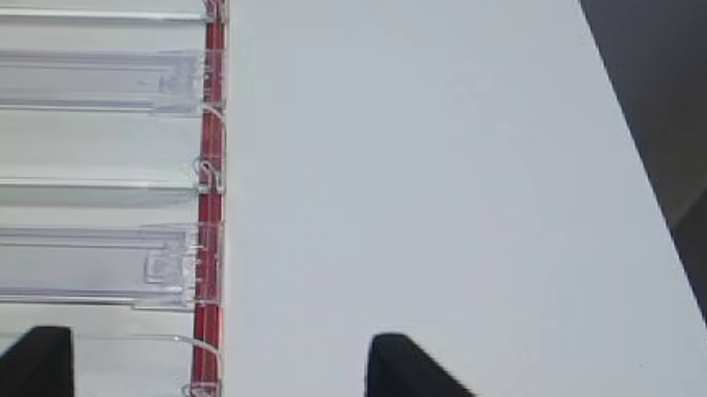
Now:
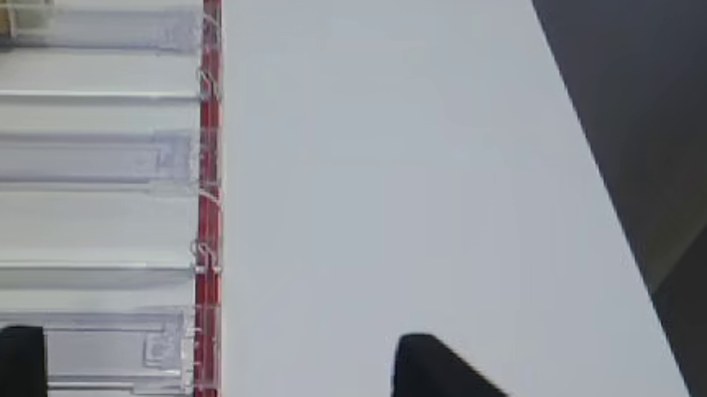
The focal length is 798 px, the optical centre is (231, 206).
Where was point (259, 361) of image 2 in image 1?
[263, 279]
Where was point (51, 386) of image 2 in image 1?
[51, 300]
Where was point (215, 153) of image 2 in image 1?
[220, 75]
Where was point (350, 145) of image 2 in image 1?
[359, 68]
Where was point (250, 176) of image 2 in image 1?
[256, 97]
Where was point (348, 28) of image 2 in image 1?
out of view
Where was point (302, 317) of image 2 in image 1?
[307, 236]
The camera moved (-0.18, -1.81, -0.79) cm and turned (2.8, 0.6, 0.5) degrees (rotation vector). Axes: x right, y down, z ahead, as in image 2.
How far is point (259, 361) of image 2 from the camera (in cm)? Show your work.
In image 1: (263, 279)
Lens distortion: small
With the camera's turn undone = (263, 279) rotated by (-2.8, -0.6, -0.5) degrees = (256, 318)
Disparity in y = 318 − 361 = -43 px
Pixels from centre = 318 − 206 = 112 px
Depth = (focal length × move down − pixels from centre × move ahead) / disparity = (798 × (-1.81) − 112 × (-0.79)) / (-43) = (-1444.38 − (-88.48)) / (-43) = -1355.9 / (-43) = 31.5 cm
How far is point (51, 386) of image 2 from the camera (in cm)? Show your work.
In image 1: (51, 300)
Lens distortion: small
With the camera's turn undone = (51, 300) rotated by (-2.8, -0.6, -0.5) degrees = (42, 342)
Disparity in y = 342 − 386 = -44 px
Pixels from centre = 342 − 206 = 136 px
Depth = (focal length × move down − pixels from centre × move ahead) / disparity = (798 × (-1.81) − 136 × (-0.79)) / (-44) = (-1444.38 − (-107.44)) / (-44) = -1336.94 / (-44) = 30.4 cm
